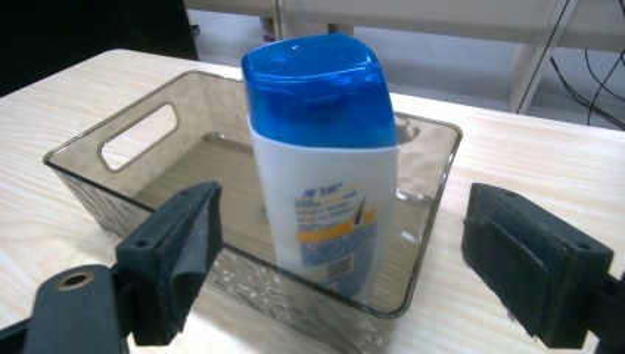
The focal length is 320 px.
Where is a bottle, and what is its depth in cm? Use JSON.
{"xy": [322, 118], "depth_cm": 9.6}
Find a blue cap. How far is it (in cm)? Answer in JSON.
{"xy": [317, 92], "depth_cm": 9.0}
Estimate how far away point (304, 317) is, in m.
0.181
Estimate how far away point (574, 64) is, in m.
1.683
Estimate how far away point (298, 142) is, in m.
0.100
